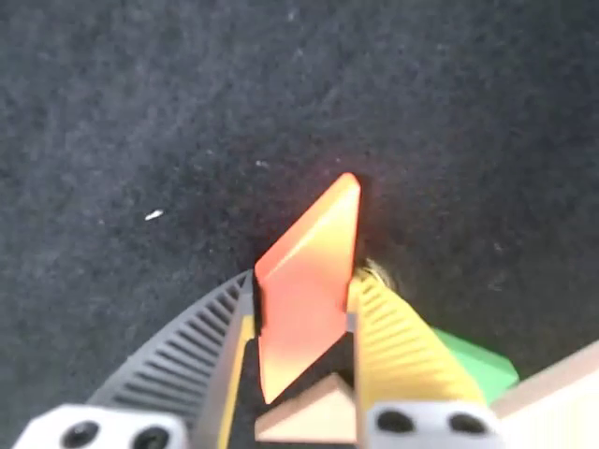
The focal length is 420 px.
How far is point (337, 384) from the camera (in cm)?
13.5
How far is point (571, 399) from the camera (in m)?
0.140
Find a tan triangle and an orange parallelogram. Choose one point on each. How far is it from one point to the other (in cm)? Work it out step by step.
Tan triangle: pixel (321, 415), depth ~ 13.9 cm
Orange parallelogram: pixel (304, 271), depth ~ 10.9 cm
Gap across the image ~ 5.1 cm
Depth gap = 13.9 - 10.9 = 3.0 cm
Distance = sqrt(gap across the image**2 + depth gap**2) = sqrt(5.1**2 + 3.0**2) = 5.9 cm
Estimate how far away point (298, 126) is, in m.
0.099
